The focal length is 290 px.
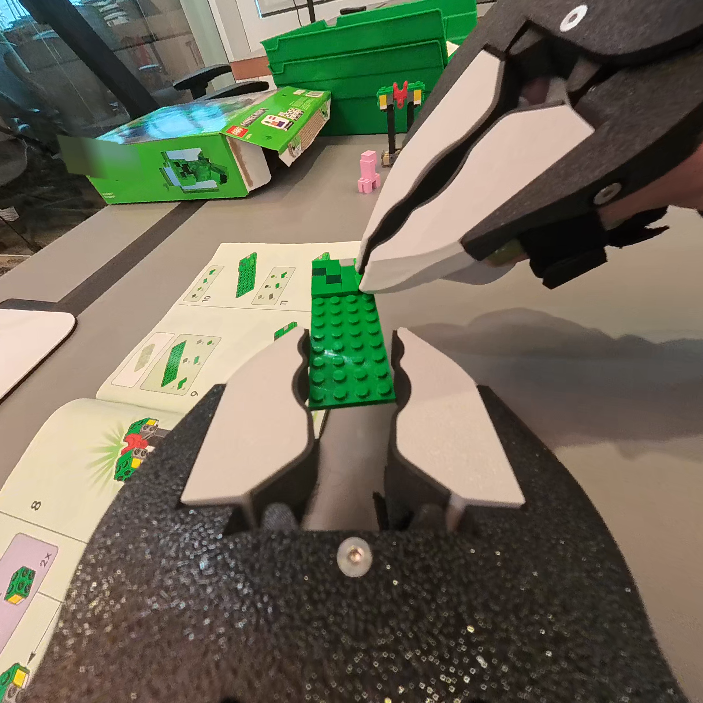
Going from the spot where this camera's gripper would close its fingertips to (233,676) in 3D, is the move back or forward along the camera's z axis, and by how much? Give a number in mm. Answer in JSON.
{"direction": "back", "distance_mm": 106}

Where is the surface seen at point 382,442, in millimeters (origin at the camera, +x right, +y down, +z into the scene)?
(17, 52, 168)

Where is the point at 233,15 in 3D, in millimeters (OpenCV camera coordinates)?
(-1229, -3512, 3080)

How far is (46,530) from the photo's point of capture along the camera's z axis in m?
0.156

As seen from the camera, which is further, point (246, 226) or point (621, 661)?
point (246, 226)

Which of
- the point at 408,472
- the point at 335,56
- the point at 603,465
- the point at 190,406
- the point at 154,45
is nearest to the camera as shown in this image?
the point at 408,472

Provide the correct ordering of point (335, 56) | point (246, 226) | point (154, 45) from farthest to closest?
point (154, 45) > point (335, 56) > point (246, 226)

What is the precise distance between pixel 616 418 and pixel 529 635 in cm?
16.3

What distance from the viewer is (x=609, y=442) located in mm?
150

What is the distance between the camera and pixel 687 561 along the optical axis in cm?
11.8

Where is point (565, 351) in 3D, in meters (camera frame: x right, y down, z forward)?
(0.136, 0.000, 0.187)

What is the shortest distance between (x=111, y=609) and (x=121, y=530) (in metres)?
0.013

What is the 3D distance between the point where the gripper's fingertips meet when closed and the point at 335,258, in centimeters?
16.3

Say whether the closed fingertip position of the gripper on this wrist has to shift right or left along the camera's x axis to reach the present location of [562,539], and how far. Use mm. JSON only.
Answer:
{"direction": "right", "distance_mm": 40}

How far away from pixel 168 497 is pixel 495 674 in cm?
6.3

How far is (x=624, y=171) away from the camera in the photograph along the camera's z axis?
0.239ft

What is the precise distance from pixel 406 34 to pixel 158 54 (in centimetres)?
420.7

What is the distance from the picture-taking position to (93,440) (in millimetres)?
177

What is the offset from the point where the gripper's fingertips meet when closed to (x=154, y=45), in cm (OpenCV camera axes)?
(-197.0, -304.7, 280.3)

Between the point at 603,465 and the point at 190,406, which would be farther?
the point at 190,406

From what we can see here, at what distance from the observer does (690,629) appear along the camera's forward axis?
0.107 meters

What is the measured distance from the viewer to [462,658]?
0.040 m

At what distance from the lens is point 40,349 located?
261 mm

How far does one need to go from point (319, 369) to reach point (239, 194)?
39.2 centimetres

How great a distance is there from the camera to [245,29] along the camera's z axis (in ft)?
10.452

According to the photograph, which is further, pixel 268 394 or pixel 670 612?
pixel 670 612

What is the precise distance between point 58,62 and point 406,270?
13.895 ft
